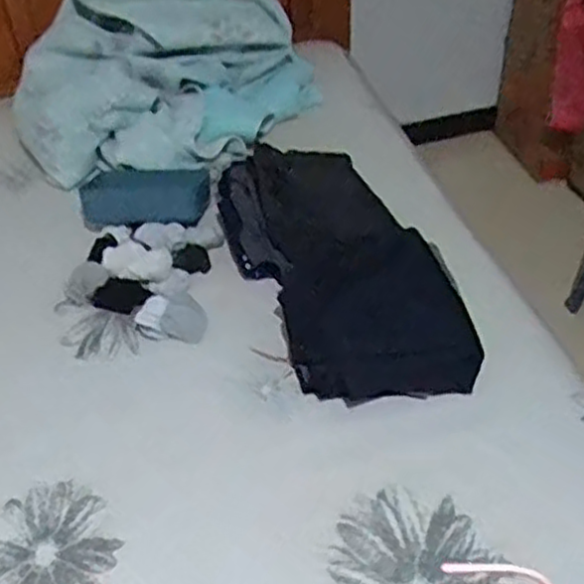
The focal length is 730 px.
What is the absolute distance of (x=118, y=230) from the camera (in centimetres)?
144.9

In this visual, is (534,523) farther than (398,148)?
No

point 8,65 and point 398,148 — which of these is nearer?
point 398,148

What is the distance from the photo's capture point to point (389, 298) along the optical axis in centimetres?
125.0

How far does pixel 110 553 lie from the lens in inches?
39.48

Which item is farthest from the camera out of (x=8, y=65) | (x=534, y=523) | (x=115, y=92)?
(x=8, y=65)

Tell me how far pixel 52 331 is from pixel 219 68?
0.762m

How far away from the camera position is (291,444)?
3.803 feet

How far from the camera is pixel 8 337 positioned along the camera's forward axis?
132.1 cm

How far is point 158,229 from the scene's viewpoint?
1.448 metres

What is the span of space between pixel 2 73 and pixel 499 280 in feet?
4.628

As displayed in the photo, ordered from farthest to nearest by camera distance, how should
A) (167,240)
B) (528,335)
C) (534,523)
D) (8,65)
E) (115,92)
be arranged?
(8,65) > (115,92) > (167,240) > (528,335) > (534,523)

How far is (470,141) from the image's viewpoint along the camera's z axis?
234.5 centimetres

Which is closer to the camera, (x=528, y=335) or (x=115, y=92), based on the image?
(x=528, y=335)

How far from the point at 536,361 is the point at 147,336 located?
2.157ft

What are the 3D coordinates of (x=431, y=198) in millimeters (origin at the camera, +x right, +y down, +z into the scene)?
(311, -210, 1648)

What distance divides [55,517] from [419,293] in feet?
2.208

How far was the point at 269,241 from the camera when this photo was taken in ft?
4.528

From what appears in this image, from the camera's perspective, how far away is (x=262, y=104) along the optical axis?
1730 mm

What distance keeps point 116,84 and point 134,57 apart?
130 mm

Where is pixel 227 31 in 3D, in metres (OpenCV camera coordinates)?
(-0.150, -0.609, 1.706)

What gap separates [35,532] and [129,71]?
1094 millimetres

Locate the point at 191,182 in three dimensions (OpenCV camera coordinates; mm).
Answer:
(-214, -233, 1548)
